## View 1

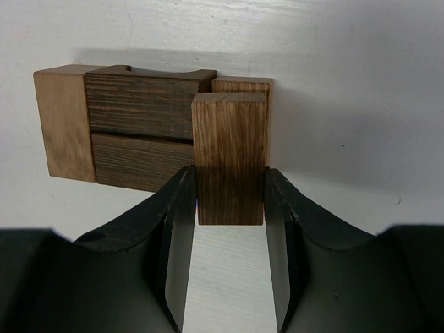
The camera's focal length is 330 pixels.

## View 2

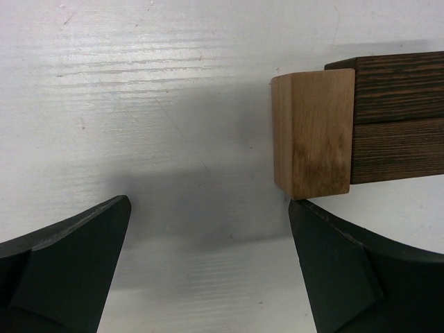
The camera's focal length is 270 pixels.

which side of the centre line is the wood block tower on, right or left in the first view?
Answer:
left
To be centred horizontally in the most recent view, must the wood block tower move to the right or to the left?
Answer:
left
